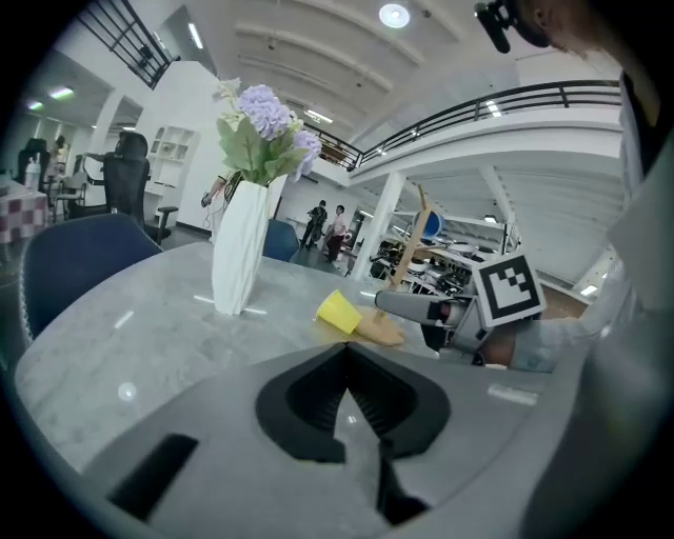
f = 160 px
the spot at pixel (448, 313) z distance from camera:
15 centimetres
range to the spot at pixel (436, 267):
185 centimetres
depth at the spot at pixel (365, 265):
296 centimetres
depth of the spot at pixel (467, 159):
144 centimetres
